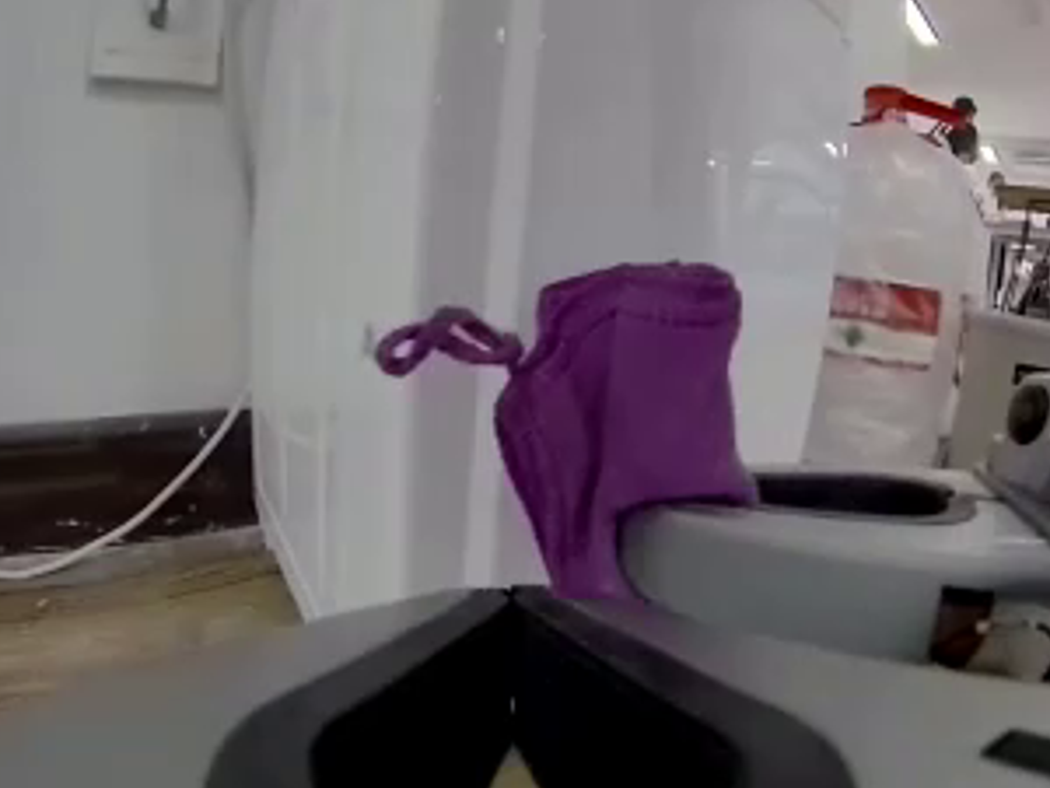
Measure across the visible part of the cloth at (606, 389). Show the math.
Physical size ≈ 6.8 cm
Edge pixels: (508, 467), (736, 287)
Size in the image = sqrt((736 - 508)^2 + (467 - 287)^2) = 290 px
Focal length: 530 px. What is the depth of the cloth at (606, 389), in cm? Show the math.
Depth = focal length * physical size / size in the image = 530 * 6.8 / 290 = 12.4 cm
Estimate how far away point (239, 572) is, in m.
0.331
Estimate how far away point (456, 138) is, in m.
0.144
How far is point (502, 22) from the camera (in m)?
0.144
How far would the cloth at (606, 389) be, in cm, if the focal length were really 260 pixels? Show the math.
Depth = focal length * physical size / size in the image = 260 * 6.8 / 290 = 6.1 cm
